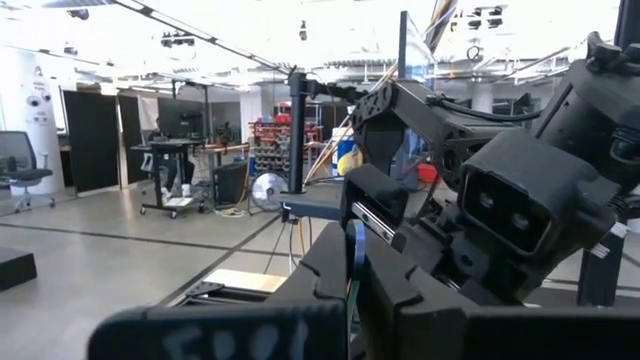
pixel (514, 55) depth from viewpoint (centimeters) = 448
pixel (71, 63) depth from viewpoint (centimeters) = 489
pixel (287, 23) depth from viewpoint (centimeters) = 457
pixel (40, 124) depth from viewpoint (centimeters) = 461
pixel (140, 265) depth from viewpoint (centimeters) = 277
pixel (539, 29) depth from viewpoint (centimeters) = 423
